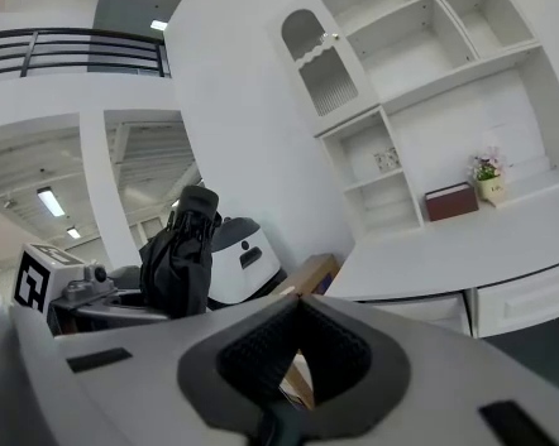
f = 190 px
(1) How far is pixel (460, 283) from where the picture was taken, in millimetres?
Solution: 301 mm
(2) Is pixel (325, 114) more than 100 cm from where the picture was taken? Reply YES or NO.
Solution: NO
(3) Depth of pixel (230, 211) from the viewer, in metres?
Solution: 1.665 m
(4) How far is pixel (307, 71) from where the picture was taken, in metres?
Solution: 0.656 m
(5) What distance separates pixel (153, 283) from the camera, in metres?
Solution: 0.161 m
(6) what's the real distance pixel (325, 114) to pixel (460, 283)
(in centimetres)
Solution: 73.0 cm
